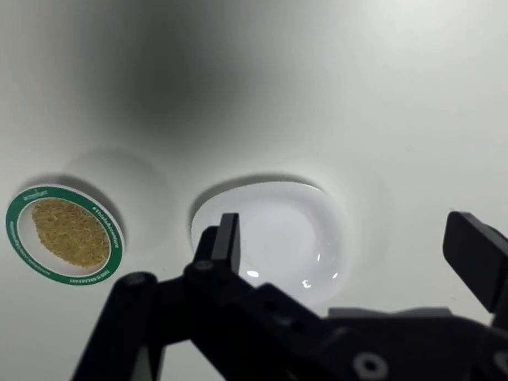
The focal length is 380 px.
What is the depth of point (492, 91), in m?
0.434
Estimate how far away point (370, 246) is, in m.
0.536
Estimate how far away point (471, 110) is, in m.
0.445
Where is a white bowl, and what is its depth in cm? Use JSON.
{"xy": [68, 274], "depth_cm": 53.1}
